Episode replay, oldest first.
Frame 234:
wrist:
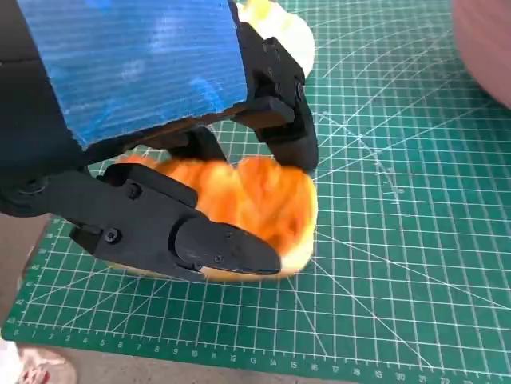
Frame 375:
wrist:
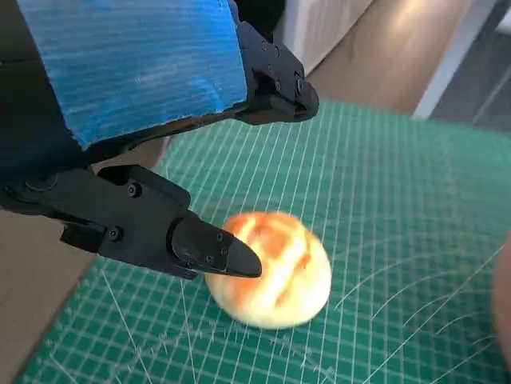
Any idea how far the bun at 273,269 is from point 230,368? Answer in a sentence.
Measured in 3D, the distance from the bun at 273,269 to point 230,368 is 6.4 cm.
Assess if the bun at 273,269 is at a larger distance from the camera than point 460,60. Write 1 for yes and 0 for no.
0
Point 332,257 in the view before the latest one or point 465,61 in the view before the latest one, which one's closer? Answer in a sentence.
Looking at point 465,61 in the view before the latest one and point 332,257 in the view before the latest one, what sits nearer the lens is point 332,257 in the view before the latest one.
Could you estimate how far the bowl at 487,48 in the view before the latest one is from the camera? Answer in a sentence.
Relative to the camera, the bowl at 487,48 in the view before the latest one sits at a depth of 17.4 cm.
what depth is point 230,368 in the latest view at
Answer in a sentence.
The scene depth at point 230,368 in the latest view is 18.0 cm.
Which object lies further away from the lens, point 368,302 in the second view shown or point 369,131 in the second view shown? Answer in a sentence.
As for point 368,302 in the second view shown and point 369,131 in the second view shown, the farther away is point 369,131 in the second view shown.
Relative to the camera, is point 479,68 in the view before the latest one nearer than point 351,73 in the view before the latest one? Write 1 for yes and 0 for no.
1
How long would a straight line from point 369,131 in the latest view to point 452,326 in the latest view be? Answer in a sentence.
Point 369,131 in the latest view and point 452,326 in the latest view sit about 18.9 cm from each other.
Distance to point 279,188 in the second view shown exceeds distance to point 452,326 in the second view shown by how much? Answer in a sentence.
Relative to point 452,326 in the second view shown, point 279,188 in the second view shown is further back by 6.4 cm.
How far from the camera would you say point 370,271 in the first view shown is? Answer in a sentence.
Point 370,271 in the first view shown is at a depth of 16.8 cm.
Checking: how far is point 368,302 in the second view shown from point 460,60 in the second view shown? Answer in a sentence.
A straight line from point 368,302 in the second view shown to point 460,60 in the second view shown would be 117.3 cm long.
